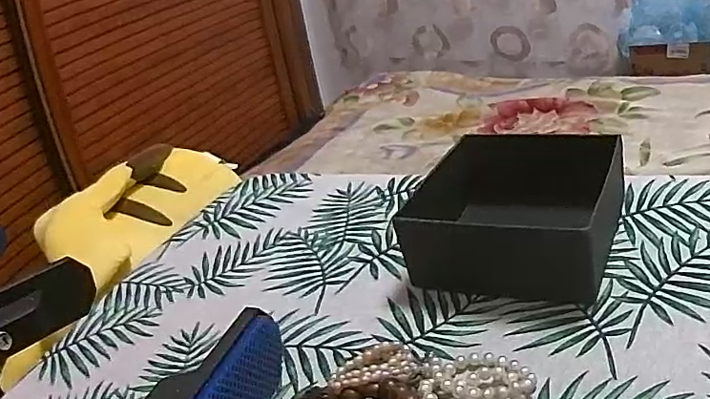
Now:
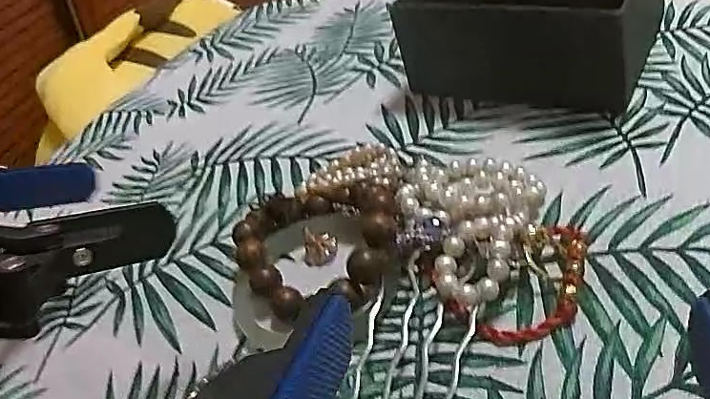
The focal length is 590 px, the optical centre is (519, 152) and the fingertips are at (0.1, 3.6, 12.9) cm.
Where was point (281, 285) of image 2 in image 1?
out of view
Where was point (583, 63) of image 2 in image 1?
[559, 268]
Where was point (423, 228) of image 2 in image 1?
out of view
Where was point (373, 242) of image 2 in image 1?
out of view
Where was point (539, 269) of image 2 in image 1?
out of view
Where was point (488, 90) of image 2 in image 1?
[479, 288]
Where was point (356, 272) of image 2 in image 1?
out of view
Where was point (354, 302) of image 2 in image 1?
out of view
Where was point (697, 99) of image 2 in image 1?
[654, 285]
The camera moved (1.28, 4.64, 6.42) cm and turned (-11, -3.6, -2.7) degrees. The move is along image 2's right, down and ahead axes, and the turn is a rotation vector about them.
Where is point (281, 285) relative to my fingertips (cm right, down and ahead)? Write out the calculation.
In image 1: out of view, so can't triangulate
Depth: about 21.0 cm
Right of the camera: about -9.2 cm
Down from the camera: about 5.1 cm
From the fingertips = (right, down, depth) - fingertips = (-9.2, 5.1, 21.0) - (0.1, 3.6, 12.9) = (-9.3, 1.5, 8.1) cm
Between the fingers? no
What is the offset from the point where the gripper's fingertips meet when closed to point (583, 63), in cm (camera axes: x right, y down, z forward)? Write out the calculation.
In image 1: (559, 268)
Lens distortion: small
Without the rotation = (559, 268) rotated by (11, 3.6, 2.7) degrees = (593, 156)
Disparity in y = 156 - 63 = 93 px
Pixels from centre = 156 - 152 = 4 px
Depth = (focal length * move down - pixels from centre * move ahead) / disparity = (590 * 4.64 - 4 * 6.42) / 93 = (2737.6 - 25.68) / 93 = 2711.92 / 93 = 29.2 cm
Right of the camera = (x - centre x) * depth / focal length = (583 - 519) * 29.2 / 590 = 3.2 cm
Down from the camera = (y - centre y) * depth / focal length = (63 - 152) * 29.2 / 590 = -4.4 cm
From the fingertips = (right, down, depth) - fingertips = (3.2, -4.4, 29.2) - (0.1, 3.6, 12.9) = (3.1, -8.0, 16.3) cm
Between the fingers? no
